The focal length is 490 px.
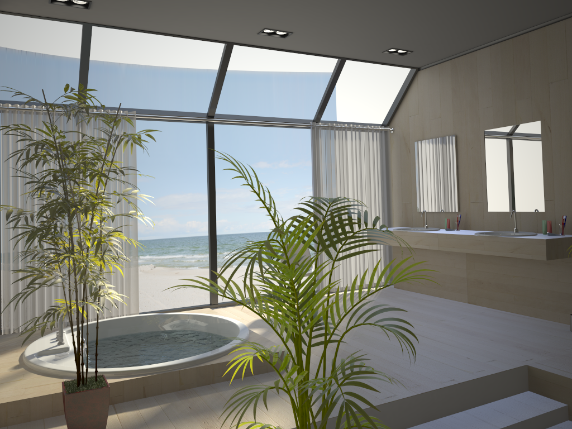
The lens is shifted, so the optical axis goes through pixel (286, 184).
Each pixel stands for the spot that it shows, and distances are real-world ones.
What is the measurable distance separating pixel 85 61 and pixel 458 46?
12.4ft

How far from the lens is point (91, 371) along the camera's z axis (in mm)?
2965

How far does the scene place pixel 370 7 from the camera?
13.6 ft

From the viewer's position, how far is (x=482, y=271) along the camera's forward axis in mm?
5138

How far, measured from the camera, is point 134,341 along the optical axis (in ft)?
13.5

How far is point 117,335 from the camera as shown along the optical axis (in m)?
4.31

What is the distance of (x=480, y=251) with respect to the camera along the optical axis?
4.67 m

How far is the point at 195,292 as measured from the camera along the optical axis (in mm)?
15632

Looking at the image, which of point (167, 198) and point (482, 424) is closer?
point (482, 424)

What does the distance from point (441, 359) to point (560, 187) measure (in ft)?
6.99

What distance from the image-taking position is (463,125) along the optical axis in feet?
18.1

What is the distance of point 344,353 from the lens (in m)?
3.68

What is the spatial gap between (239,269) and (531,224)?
1213cm

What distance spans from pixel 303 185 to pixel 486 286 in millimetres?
11621

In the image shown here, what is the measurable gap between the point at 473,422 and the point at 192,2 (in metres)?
3.55

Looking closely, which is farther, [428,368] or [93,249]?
[93,249]

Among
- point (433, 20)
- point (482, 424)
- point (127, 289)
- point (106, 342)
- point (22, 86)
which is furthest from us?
point (22, 86)

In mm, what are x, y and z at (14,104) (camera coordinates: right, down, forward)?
(-2493, -735, 4535)

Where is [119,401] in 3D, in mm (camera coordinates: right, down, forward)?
(-966, 1258, 2865)

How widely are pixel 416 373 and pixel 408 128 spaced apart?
3.71 m

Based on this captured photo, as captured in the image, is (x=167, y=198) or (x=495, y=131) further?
(x=167, y=198)

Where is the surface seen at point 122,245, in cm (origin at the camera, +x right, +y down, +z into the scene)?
(-161, 60, 488)

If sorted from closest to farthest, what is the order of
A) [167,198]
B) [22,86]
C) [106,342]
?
[106,342], [22,86], [167,198]
